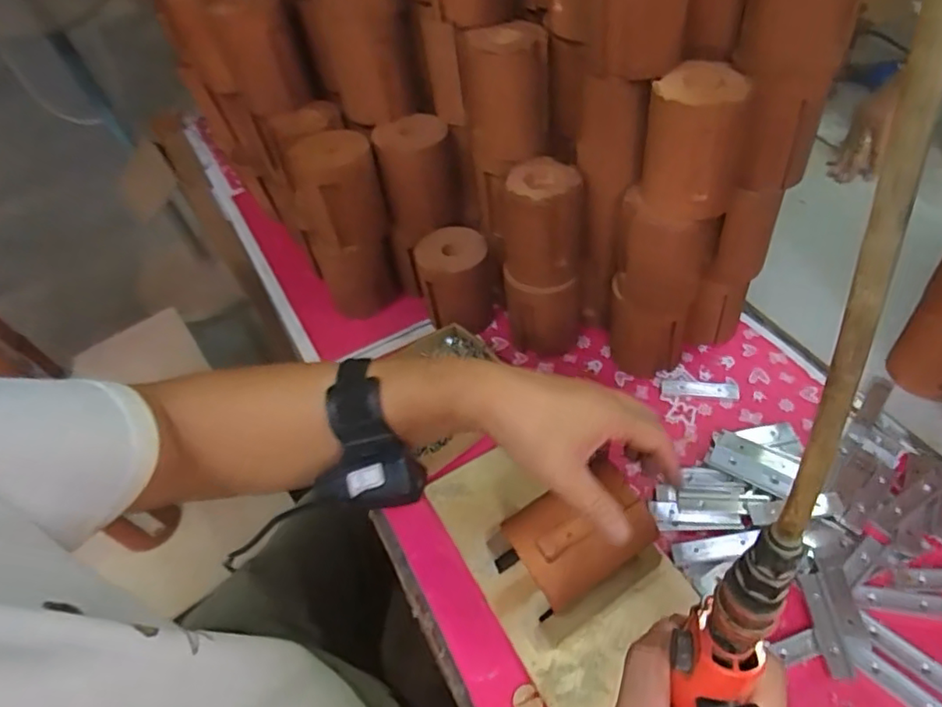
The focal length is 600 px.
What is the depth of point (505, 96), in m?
0.537
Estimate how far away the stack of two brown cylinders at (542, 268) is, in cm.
62.2
